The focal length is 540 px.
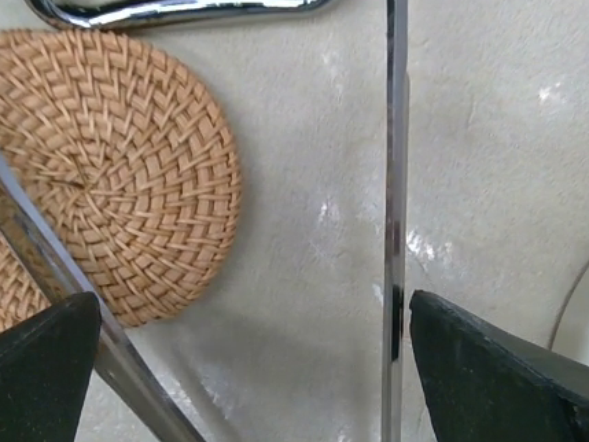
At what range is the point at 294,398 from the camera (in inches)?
7.35

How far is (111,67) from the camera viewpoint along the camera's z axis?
17.0 cm

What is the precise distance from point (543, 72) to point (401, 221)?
2.67 inches

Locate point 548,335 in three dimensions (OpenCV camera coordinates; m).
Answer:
(0.087, 0.040, 0.190)

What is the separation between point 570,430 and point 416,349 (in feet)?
0.23

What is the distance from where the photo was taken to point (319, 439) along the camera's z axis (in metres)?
0.19

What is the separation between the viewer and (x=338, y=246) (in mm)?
185

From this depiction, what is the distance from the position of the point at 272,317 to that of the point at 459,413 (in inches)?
3.24

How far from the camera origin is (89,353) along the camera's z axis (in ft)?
0.45

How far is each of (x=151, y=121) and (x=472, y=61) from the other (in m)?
0.11

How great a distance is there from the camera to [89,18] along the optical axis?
169 millimetres

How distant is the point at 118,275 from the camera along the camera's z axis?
0.17m

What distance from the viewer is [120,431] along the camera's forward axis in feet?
0.60

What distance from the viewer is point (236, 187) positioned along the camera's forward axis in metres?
0.17

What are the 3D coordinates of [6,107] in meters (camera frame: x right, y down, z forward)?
(-0.093, -0.037, 0.169)

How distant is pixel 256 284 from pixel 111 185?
5.8 cm

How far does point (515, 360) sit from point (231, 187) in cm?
10.2

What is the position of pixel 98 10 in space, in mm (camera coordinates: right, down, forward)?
(-63, -67, 170)
